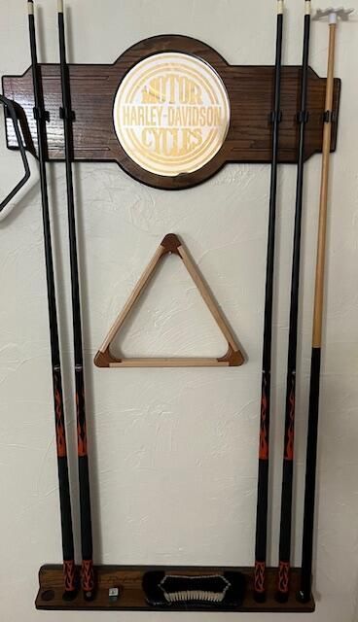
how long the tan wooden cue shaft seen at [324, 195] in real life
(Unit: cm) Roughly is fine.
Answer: Around 75 cm, longest side.
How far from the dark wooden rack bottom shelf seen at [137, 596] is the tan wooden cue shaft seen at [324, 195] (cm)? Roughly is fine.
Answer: Around 107 cm.
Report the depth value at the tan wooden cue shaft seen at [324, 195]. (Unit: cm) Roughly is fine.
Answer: It's roughly 166 cm from the lens.
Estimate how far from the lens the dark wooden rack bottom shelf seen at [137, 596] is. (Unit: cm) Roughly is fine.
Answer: Maybe 184 cm.
